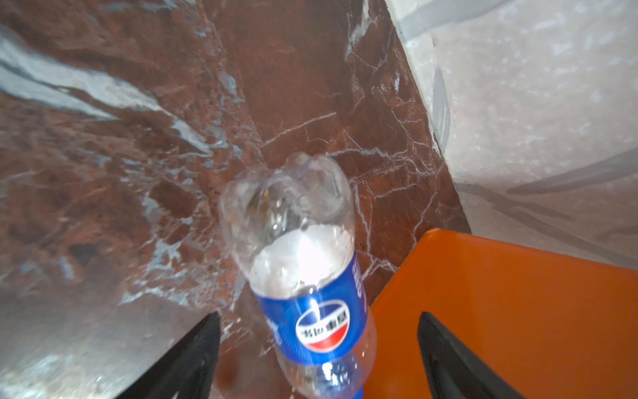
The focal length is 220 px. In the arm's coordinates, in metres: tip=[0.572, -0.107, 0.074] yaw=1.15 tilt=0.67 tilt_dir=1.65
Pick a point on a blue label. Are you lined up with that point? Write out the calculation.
Blue label: pixel (312, 326)
Spot straight below the gripper: (305, 317)
Gap right in the picture ≈ 0.004 m
Gap up in the picture ≈ -0.007 m
Picture right, in the arm's axes = (cos(yaw), sin(yaw)) = (cos(1.15), sin(1.15)) = (0.408, 0.913)
Picture up, in the arm's axes = (-sin(yaw), cos(yaw)) = (-0.913, 0.408)
Move = gap right × picture right + gap up × picture up = 0.004 × (0.408, 0.913) + (-0.007) × (-0.913, 0.408) = (0.008, 0.001) m
Target = tip + move = (0.572, -0.107) + (0.008, 0.001) = (0.580, -0.106) m
Length of the move = √(0.008² + 0.001²) = 0.008 m
Lined up (within 0.02 m)? 0.008 < 0.02, so yes
